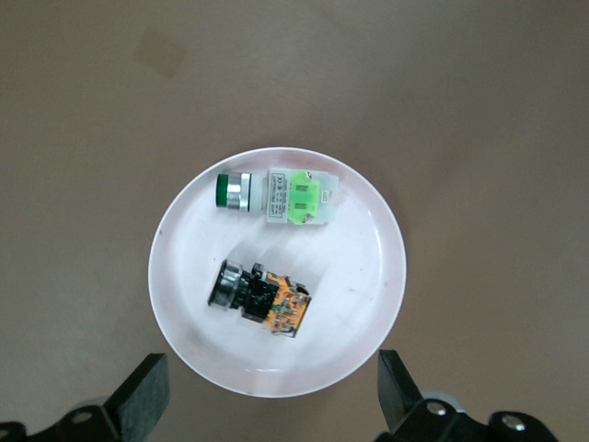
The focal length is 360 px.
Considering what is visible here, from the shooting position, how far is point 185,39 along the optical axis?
24.4 centimetres

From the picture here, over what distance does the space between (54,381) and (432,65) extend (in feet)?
1.207

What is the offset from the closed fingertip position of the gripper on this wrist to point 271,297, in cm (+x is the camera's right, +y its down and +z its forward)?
(-0.7, -1.2, 8.0)

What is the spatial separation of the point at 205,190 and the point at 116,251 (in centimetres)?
7.9

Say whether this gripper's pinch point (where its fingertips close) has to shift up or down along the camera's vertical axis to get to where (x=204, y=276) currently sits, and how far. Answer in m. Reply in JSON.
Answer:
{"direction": "up", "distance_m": 0.024}

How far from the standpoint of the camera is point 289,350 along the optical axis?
0.921 ft

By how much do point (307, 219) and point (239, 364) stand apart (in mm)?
126

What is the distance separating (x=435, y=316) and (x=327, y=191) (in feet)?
0.469

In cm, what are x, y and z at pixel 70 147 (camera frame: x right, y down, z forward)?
(-15.6, -5.3, 24.4)

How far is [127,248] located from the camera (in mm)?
257

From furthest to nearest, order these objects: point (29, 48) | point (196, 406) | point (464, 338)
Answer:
point (464, 338) → point (196, 406) → point (29, 48)

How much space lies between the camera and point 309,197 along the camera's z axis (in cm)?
24.0

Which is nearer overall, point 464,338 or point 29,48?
point 29,48

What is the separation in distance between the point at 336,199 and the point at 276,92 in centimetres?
8.9

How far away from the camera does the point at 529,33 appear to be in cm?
27.3

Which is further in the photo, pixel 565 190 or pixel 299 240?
pixel 565 190

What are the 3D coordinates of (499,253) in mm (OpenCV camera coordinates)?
(167, 24, 293)

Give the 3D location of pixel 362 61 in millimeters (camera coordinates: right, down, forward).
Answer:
(47, -120, 260)

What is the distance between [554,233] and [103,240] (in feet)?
1.174

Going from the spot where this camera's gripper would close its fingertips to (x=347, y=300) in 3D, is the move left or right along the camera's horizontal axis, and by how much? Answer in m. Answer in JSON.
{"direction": "right", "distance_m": 0.050}

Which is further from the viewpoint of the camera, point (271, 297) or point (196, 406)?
point (196, 406)

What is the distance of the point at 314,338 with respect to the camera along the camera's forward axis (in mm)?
283

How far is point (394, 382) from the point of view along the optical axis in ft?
0.403

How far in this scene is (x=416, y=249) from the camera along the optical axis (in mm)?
284

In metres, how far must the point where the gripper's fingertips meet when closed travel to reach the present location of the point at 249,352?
0.121

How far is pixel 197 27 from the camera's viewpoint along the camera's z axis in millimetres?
244

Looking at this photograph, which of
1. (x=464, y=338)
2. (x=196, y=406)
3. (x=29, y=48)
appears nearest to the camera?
(x=29, y=48)
